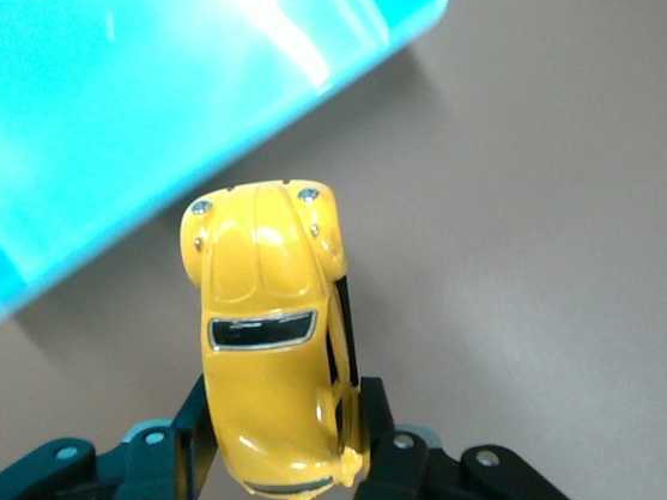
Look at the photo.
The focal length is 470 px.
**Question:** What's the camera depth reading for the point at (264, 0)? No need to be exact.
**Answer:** Estimated at 0.28 metres.

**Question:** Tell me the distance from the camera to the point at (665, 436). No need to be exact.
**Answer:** Depth: 0.35 metres.

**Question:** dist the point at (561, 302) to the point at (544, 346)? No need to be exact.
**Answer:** That's roughly 0.03 metres.

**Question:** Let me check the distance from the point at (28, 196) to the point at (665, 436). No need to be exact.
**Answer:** I get 0.49 metres.

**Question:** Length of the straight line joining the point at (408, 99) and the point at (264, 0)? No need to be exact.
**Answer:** roughly 0.11 metres

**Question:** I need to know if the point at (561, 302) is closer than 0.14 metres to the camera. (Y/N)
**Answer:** N

